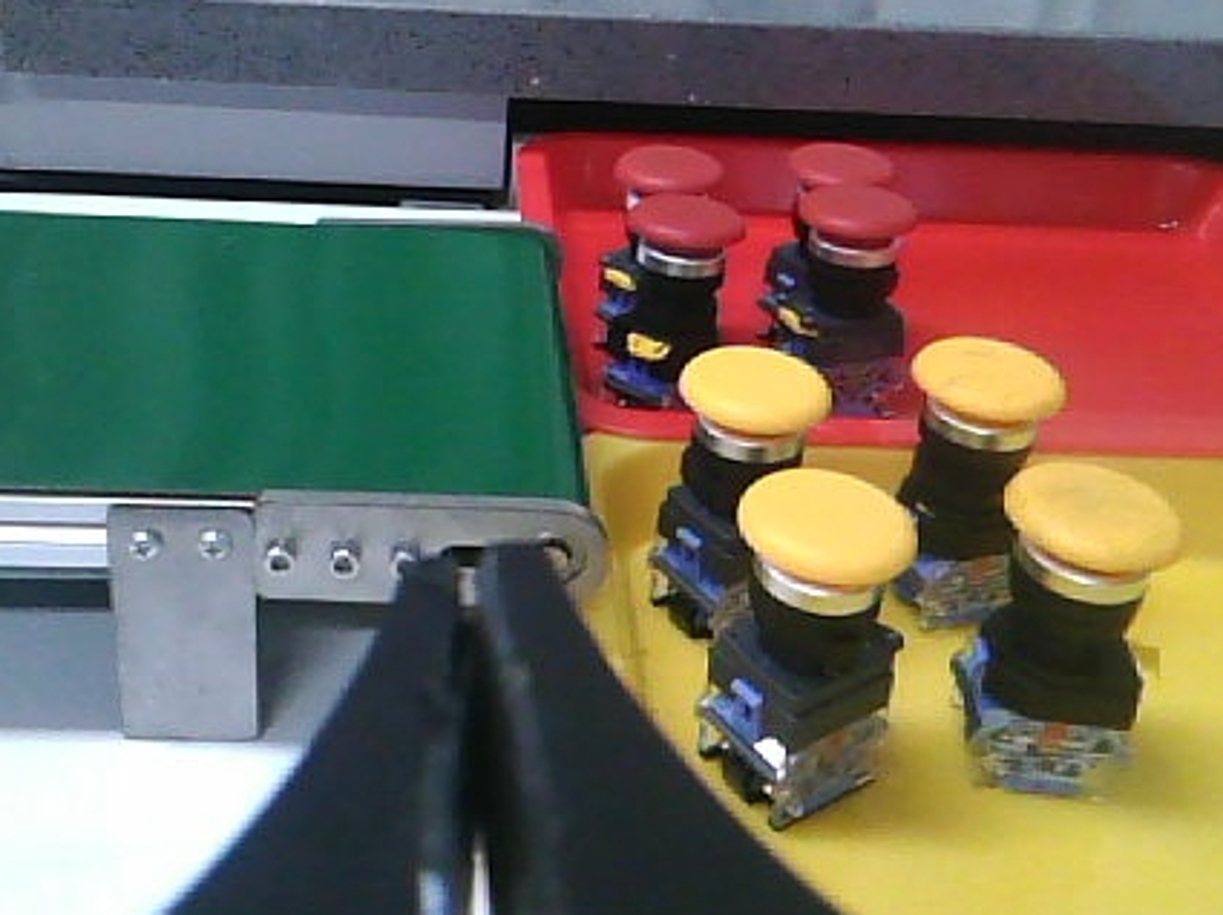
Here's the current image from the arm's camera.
In this image, is the yellow button at x=824, y=525 narrower than 6 centimetres? Write 1 for yes and 0 for no. 1
Which one is closer to the lens, the red button at x=683, y=222 or the red tray, in this image? The red button.
